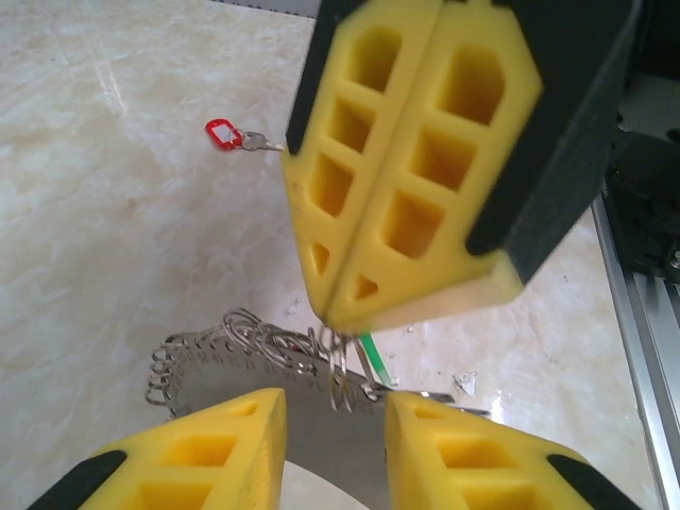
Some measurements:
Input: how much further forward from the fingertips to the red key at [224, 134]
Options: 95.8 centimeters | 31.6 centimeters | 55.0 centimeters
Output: 31.6 centimeters
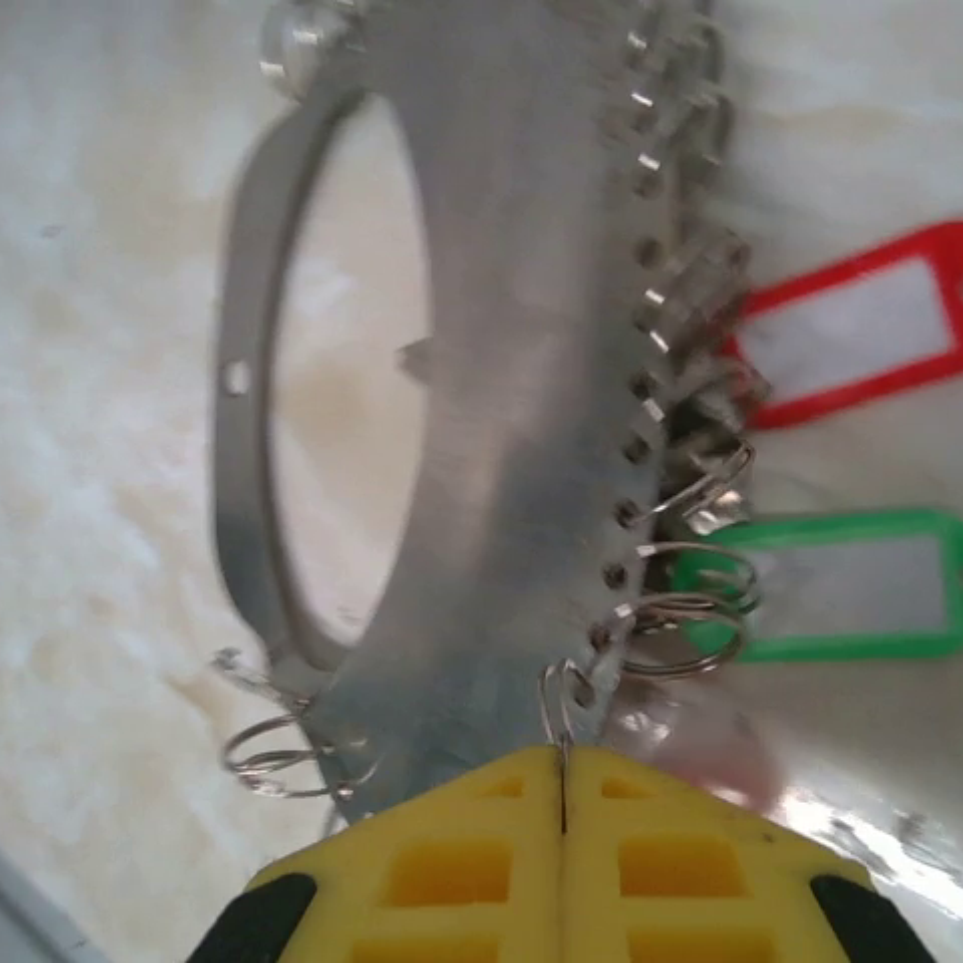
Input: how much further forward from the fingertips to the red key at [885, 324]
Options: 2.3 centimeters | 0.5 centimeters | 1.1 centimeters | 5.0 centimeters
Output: 5.0 centimeters
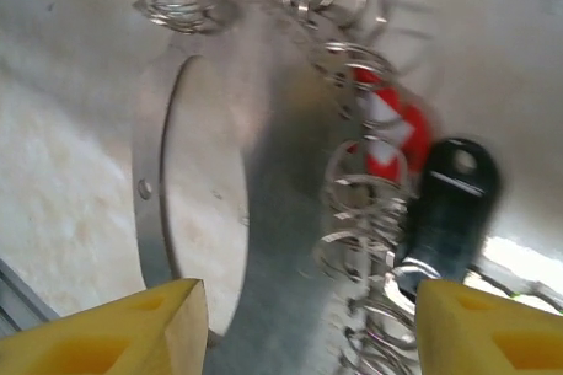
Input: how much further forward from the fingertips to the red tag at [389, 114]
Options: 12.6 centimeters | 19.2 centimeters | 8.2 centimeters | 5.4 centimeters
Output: 5.4 centimeters
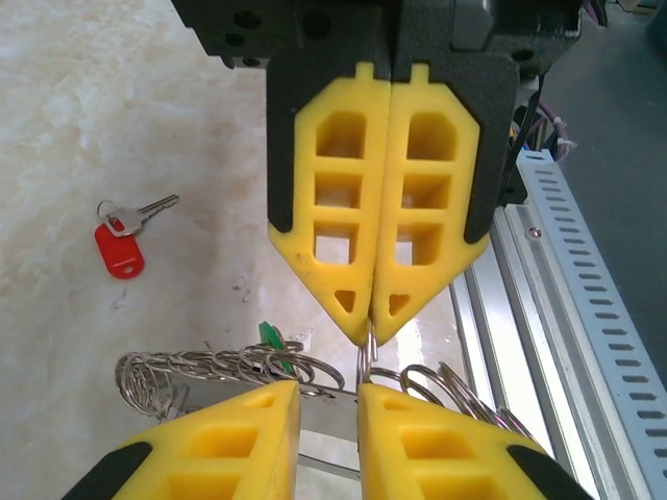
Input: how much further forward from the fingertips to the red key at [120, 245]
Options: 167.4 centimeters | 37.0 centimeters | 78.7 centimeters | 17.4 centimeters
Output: 17.4 centimeters
